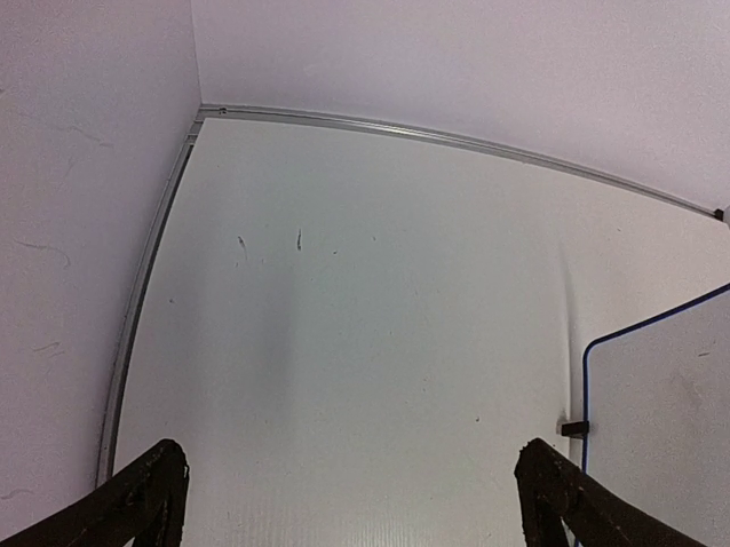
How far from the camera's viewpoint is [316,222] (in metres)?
0.432

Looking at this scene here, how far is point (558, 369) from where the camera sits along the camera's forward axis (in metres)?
0.398

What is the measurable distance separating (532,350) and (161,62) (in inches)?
20.66

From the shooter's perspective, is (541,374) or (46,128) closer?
(46,128)

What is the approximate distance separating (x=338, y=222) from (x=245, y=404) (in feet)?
0.725

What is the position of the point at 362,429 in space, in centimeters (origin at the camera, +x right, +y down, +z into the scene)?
(-0.2, 14.2, 33.5)

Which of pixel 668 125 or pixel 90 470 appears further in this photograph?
pixel 668 125

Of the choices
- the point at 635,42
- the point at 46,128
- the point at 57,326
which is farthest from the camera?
the point at 635,42

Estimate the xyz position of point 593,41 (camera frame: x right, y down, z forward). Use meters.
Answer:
(0.315, -0.314, 0.404)

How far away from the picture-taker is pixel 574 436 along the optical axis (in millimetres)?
357

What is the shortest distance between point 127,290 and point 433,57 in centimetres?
46.4

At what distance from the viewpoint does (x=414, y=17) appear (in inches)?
16.05

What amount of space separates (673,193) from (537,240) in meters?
0.480

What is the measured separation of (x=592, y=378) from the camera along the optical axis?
0.358 m

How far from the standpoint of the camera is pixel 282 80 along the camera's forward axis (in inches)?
19.35

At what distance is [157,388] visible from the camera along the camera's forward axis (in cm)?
31.6

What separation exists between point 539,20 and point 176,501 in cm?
56.4

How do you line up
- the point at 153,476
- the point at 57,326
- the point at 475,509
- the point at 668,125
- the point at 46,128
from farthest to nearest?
the point at 668,125, the point at 475,509, the point at 57,326, the point at 46,128, the point at 153,476

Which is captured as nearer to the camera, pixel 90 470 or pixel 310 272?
pixel 90 470

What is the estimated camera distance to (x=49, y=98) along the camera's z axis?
7.29 inches

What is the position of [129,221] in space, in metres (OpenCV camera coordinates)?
(-0.238, -0.052, 0.343)

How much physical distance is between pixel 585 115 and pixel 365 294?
0.457 meters

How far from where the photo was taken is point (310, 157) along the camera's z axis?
477mm
